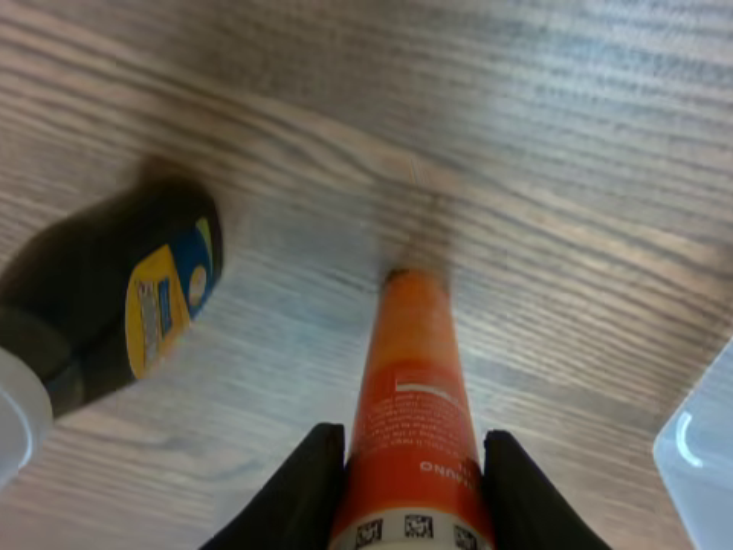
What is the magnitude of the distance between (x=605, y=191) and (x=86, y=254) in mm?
158

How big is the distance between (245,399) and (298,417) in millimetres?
25

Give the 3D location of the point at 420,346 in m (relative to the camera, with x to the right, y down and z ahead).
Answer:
(0.014, 0.018, 0.124)

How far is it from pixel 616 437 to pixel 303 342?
5.62 inches

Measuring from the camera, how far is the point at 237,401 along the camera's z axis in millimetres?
225

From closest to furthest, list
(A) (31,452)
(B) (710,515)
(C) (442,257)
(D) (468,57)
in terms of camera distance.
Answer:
(A) (31,452) → (D) (468,57) → (C) (442,257) → (B) (710,515)

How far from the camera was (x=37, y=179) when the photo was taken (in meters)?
0.191

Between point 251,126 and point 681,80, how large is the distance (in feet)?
0.463

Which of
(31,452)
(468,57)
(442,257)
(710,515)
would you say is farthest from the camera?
(710,515)

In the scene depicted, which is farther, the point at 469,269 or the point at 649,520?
the point at 649,520

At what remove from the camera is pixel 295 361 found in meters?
0.212

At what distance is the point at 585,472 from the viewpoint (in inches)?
8.63

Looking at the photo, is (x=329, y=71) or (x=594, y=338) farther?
(x=594, y=338)

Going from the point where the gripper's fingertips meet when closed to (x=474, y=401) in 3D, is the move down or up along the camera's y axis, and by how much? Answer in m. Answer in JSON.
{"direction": "down", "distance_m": 0.020}

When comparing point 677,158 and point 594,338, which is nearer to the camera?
point 677,158

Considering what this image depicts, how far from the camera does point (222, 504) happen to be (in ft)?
0.838

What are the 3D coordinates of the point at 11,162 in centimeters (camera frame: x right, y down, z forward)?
(-12.7, -4.0, 19.0)

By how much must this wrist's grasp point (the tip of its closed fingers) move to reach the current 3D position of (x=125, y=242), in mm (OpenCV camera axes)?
(-72, -43, 45)

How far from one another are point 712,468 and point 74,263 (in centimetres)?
25.9

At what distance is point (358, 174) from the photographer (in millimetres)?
175

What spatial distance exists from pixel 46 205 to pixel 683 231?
9.22 inches

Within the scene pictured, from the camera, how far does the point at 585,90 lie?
0.153 m

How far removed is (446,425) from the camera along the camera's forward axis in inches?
3.64

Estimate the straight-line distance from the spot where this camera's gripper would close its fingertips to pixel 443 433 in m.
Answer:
0.010

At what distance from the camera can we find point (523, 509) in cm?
6.3

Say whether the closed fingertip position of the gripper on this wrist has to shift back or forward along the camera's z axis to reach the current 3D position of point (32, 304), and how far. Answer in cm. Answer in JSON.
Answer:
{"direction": "forward", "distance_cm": 2.3}

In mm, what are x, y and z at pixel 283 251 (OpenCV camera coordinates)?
(-31, -9, 191)
